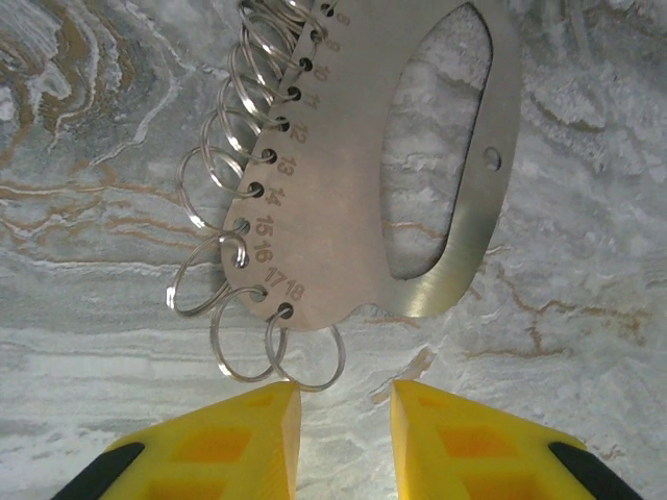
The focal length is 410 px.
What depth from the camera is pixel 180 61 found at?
0.107 m

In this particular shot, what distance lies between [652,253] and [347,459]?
150 millimetres

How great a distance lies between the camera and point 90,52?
0.099 m

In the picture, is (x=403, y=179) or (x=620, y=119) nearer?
(x=403, y=179)

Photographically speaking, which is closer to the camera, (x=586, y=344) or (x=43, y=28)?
(x=43, y=28)

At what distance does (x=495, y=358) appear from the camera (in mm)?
132

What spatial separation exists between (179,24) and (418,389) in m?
0.109

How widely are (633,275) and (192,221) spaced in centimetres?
16.6

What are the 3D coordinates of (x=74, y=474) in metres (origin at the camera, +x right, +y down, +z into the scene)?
(-0.058, 0.049, 0.088)

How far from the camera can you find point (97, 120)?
9.8 centimetres

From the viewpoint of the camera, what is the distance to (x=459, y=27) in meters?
0.143

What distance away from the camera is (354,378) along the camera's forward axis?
11.4 cm

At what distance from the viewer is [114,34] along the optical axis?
0.102 meters

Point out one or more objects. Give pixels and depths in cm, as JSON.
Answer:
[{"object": "flat silvery steel plate", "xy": [349, 156], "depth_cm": 12.2}]

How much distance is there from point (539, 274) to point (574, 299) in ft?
0.061

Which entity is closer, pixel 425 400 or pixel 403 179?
pixel 425 400

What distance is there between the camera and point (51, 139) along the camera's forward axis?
94mm

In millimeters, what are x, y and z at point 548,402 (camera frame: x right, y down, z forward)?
(72, 52, 138)
